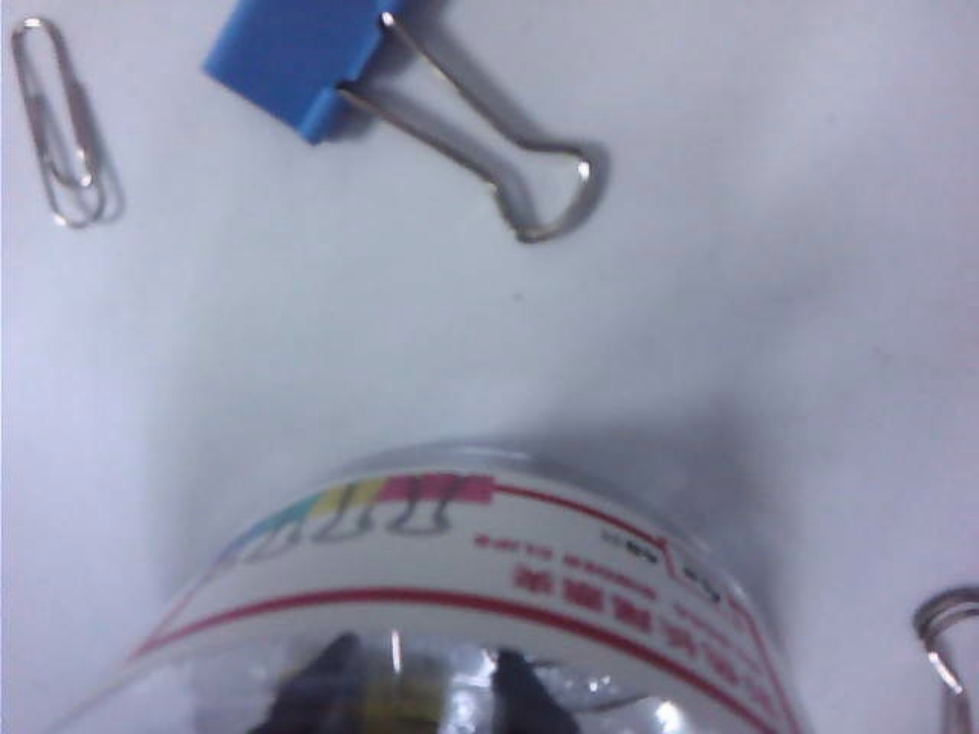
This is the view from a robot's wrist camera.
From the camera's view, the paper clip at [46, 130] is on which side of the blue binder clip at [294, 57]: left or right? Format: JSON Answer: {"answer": "left"}
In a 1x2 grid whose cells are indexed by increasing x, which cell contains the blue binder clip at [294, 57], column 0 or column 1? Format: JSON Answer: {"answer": "column 0"}
